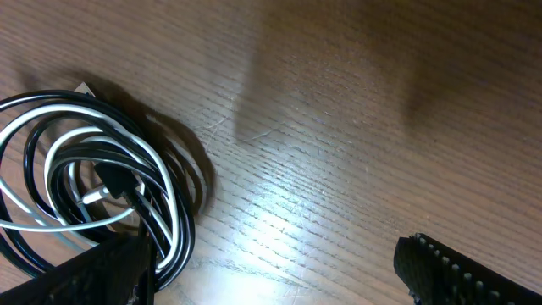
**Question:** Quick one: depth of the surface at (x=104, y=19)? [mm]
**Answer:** Roughly 135 millimeters from the viewpoint.

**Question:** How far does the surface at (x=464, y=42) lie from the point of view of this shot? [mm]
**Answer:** I'd estimate 116 millimeters.

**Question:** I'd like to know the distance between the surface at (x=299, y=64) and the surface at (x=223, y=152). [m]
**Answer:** Roughly 0.061 meters in a straight line.

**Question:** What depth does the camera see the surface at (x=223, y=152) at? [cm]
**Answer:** It's about 15.1 centimeters away.

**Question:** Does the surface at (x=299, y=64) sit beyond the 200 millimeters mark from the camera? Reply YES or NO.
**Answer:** NO

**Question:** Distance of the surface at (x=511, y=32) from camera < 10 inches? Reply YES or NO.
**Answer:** YES

